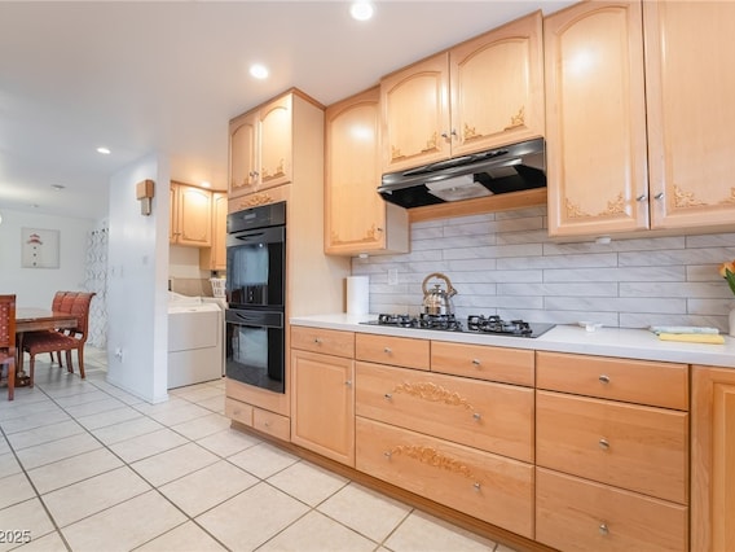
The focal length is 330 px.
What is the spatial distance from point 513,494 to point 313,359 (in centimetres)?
121

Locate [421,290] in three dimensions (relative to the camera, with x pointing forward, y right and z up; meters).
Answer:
(2.31, 0.38, -0.10)

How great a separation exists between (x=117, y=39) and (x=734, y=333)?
10.6ft

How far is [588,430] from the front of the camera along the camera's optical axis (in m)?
1.21

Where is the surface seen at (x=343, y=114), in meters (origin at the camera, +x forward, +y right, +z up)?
(2.34, -0.17, 1.13)

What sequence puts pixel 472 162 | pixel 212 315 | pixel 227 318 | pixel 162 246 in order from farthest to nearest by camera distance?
pixel 212 315 > pixel 162 246 > pixel 227 318 > pixel 472 162

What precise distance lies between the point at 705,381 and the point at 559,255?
90 cm

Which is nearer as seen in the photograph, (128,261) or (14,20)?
(14,20)

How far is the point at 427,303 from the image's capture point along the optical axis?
6.69 ft

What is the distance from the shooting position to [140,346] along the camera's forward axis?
328 centimetres

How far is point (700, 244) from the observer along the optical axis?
149cm

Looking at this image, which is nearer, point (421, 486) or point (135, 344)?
point (421, 486)

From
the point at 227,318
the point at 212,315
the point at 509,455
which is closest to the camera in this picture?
the point at 509,455

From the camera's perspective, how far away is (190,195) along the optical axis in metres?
4.25

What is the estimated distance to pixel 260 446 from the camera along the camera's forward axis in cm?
229

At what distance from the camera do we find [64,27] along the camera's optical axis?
1.71 metres

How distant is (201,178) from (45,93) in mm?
1733

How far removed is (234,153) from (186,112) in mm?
452

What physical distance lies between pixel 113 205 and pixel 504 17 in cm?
424

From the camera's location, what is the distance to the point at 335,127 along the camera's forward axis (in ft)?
7.82

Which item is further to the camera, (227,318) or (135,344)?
(135,344)

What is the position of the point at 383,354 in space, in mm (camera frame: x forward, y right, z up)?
(1740, 85, -411)

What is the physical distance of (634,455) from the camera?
1.13 m
